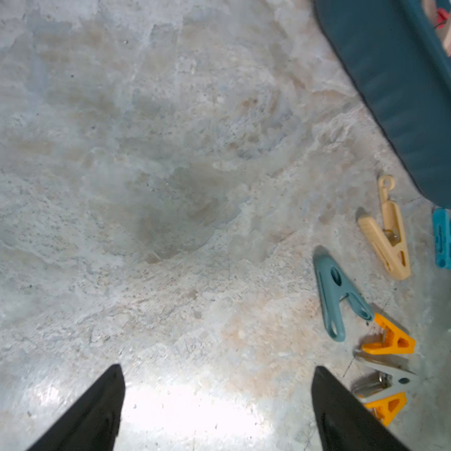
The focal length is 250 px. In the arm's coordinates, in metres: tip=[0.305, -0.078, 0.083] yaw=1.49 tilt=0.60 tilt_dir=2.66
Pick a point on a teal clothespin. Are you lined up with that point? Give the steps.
Teal clothespin: at (449, 229)
Spot straight below the gripper: (189, 320)
Error right in the image ≈ 0.222 m
Error up in the image ≈ 0.059 m
Image right, in the arm's axes = (cos(yaw), sin(yaw)) = (cos(1.49), sin(1.49)) = (0.081, 0.997)
Image up, in the arm's axes = (-sin(yaw), cos(yaw)) = (-0.997, 0.081)
Move = error right × image right + error up × image up = 0.222 × (0.081, 0.997) + 0.059 × (-0.997, 0.081) = (-0.041, 0.226) m
Goal = tip + move = (0.305, -0.078) + (-0.041, 0.226) = (0.264, 0.148) m
Distance to move = √((-0.041)² + 0.226²) = 0.230 m
Lined up (within 0.02 m)? 0.230 ≥ 0.02, so no
